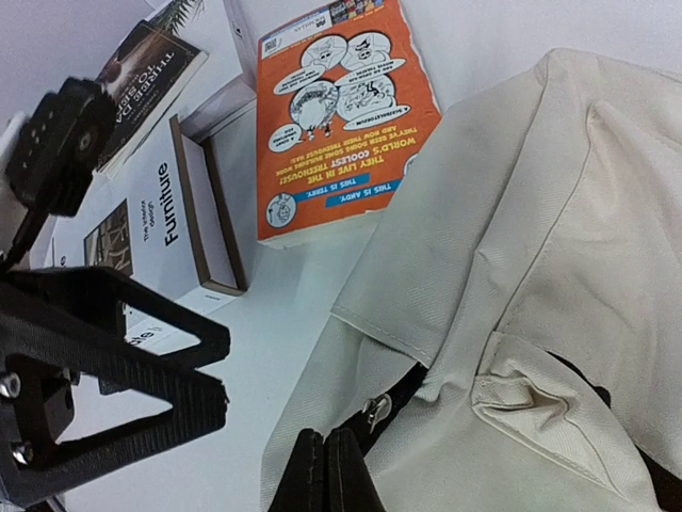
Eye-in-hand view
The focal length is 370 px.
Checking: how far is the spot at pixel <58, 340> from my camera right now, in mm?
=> 74 millimeters.
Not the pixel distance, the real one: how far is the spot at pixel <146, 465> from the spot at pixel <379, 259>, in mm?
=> 285 millimeters.
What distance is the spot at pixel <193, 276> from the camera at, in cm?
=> 22.9 centimeters.
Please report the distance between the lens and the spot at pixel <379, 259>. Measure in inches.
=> 6.5 inches.
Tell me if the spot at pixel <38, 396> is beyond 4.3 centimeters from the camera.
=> Yep.
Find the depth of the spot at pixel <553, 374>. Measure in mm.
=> 131 millimeters.
